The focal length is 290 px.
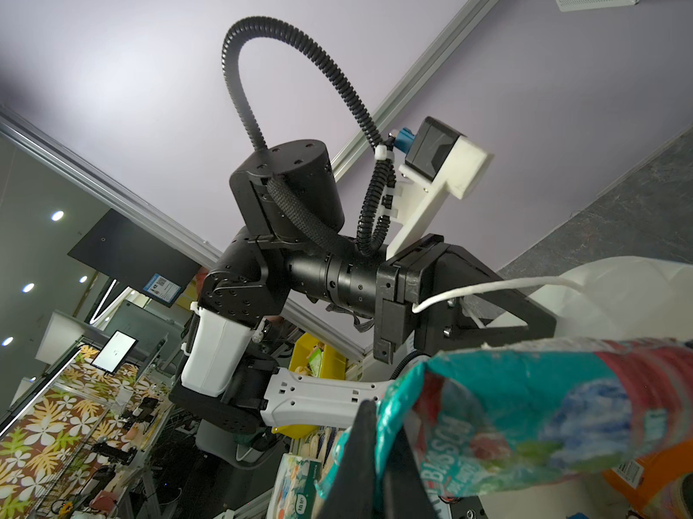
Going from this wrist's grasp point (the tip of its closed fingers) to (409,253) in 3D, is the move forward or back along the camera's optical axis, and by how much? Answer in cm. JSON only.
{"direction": "forward", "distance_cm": 10.2}

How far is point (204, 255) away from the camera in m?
0.67

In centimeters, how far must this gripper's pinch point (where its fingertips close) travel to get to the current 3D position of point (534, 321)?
13.3

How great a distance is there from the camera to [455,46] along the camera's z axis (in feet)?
1.36

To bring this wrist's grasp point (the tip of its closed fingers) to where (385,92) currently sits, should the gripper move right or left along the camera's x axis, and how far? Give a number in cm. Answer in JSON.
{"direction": "right", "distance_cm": 5.9}

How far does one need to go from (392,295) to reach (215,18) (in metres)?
0.52

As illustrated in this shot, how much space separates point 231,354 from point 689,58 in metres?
0.78

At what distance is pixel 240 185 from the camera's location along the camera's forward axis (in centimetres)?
21.3

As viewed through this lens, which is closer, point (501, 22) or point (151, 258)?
point (501, 22)

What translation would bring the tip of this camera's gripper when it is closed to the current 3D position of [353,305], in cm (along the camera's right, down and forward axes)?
(-0.2, -1.4, 13.3)

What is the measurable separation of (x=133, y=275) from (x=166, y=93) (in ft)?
1.45

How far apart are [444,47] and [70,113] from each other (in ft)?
2.13

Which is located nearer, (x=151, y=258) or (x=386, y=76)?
(x=386, y=76)

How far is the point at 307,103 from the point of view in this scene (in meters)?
0.51

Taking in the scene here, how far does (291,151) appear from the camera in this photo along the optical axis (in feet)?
0.71

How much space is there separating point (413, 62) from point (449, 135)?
37.1cm

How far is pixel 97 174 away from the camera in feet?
2.00

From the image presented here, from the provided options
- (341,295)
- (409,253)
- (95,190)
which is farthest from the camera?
(95,190)

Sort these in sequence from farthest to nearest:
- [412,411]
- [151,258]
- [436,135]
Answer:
[151,258] > [436,135] > [412,411]

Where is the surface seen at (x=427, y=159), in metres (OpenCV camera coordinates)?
(0.051, -0.059, 0.176)

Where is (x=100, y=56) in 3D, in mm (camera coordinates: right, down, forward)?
(-394, -310, 507)

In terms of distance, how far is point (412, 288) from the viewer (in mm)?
175

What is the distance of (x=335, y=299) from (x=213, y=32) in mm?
475

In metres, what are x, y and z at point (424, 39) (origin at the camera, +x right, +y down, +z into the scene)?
(0.123, -0.323, 0.436)

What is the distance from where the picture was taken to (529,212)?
0.56 metres

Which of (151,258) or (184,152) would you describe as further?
(151,258)

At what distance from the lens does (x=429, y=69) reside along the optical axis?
43.6 centimetres
